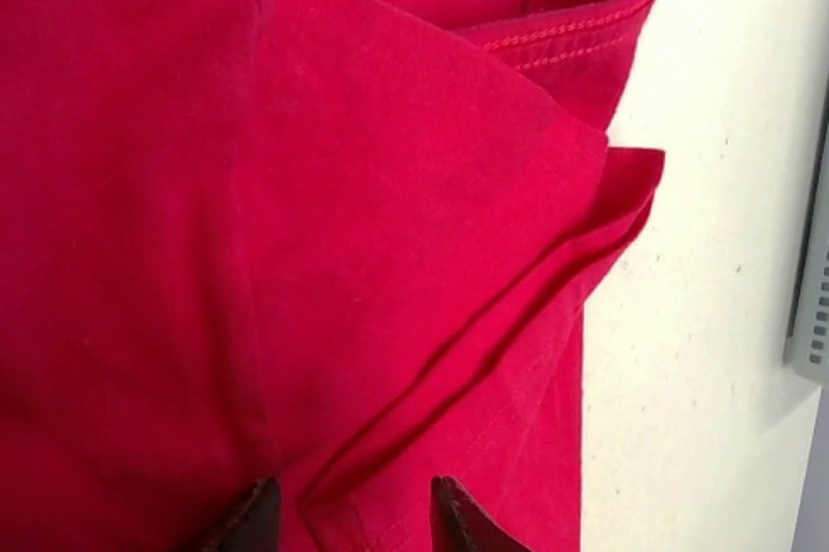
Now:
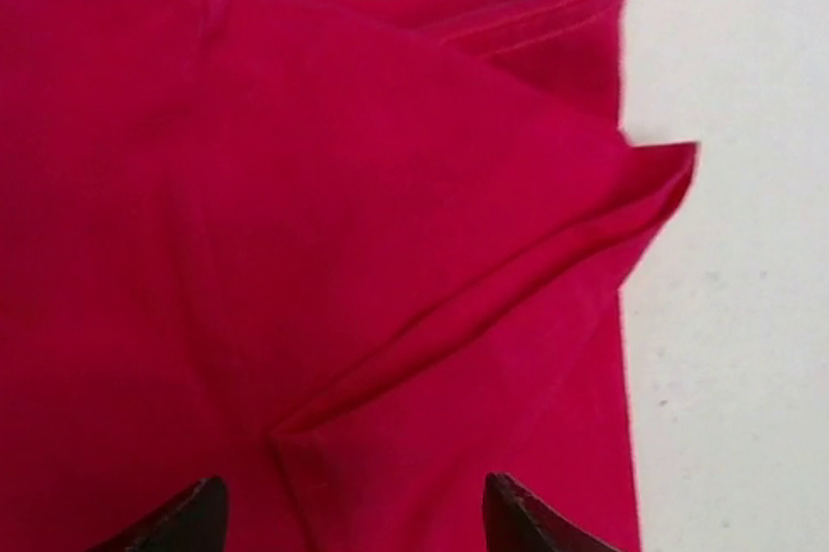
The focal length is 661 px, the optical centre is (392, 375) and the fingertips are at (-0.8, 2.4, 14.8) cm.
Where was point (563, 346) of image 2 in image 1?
[544, 362]
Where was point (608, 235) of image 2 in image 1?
[592, 249]
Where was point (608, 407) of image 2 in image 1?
[568, 408]
